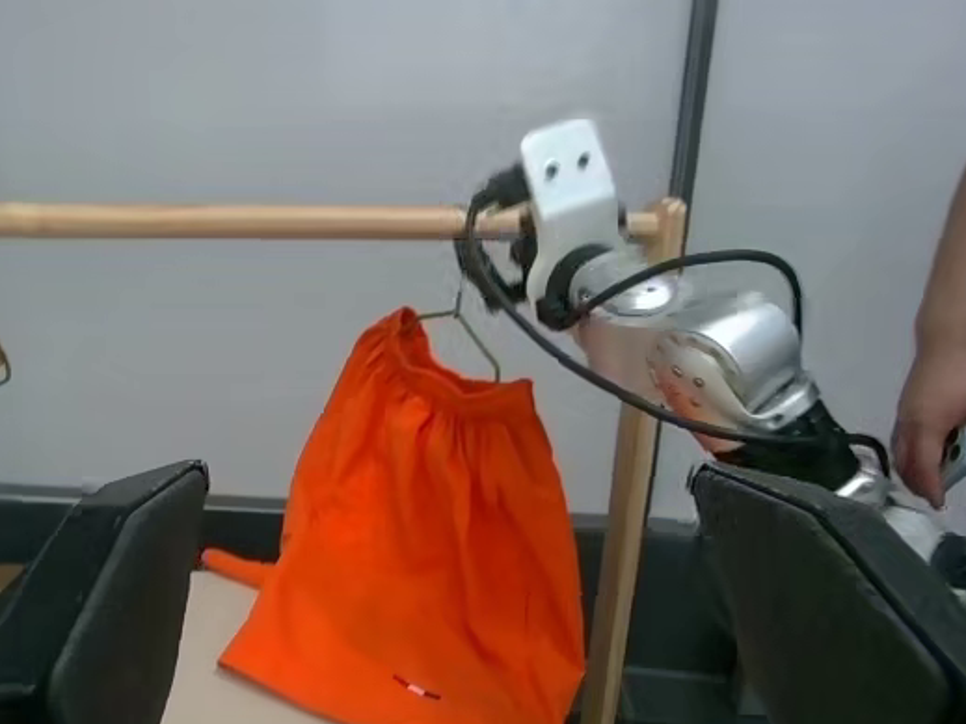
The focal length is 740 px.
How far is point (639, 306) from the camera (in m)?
0.367
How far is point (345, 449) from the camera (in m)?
0.619
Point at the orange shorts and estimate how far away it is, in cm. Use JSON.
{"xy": [425, 540], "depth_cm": 59.0}
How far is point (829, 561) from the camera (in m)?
0.075
